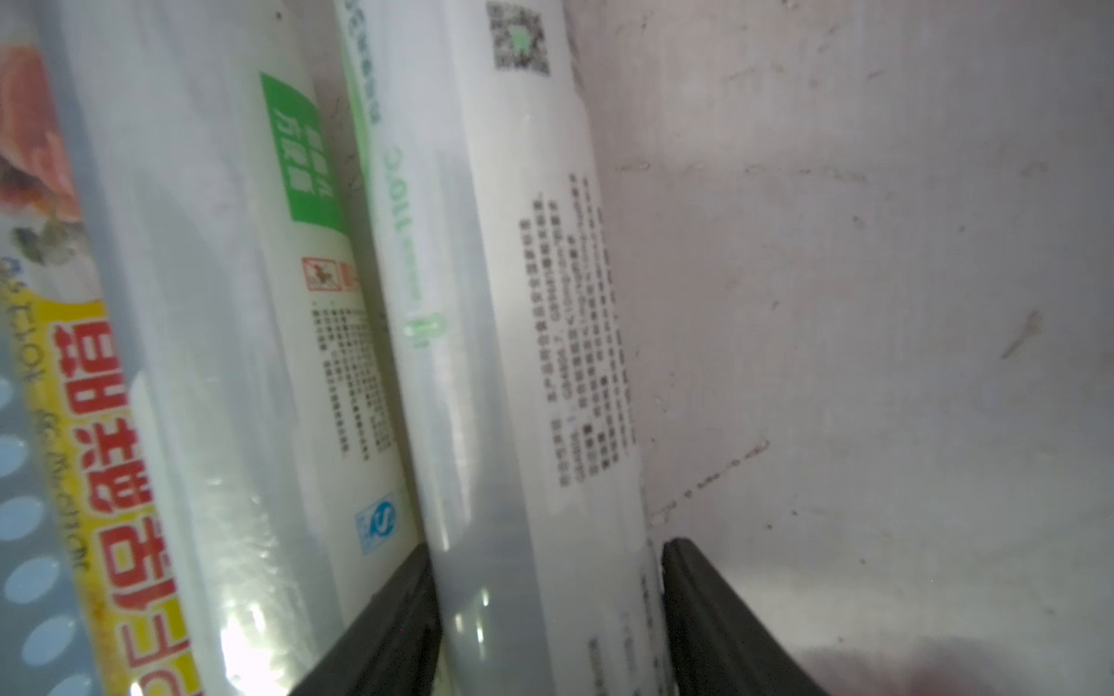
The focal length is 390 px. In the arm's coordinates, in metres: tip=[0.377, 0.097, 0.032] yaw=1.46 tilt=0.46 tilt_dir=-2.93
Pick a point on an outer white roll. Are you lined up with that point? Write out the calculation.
Outer white roll: at (531, 301)
Spot straight below the gripper: (552, 562)
Error right in the image: about 0.001 m
Error up in the image: about 0.057 m
Image right, in the arm's axes = (cos(yaw), sin(yaw)) = (cos(1.46), sin(1.46)) = (0.111, 0.994)
Image up, in the arm's axes = (-sin(yaw), cos(yaw)) = (-0.994, 0.111)
Move = error right * image right + error up * image up = 0.001 * (0.111, 0.994) + 0.057 * (-0.994, 0.111) = (-0.057, 0.007) m
Target = tip + move = (0.377, 0.097) + (-0.057, 0.007) = (0.320, 0.104) m
Length of the move = sqrt((-0.057)^2 + 0.007^2) = 0.057 m
Lined up (within 0.02 m)? 0.057 >= 0.02, so no
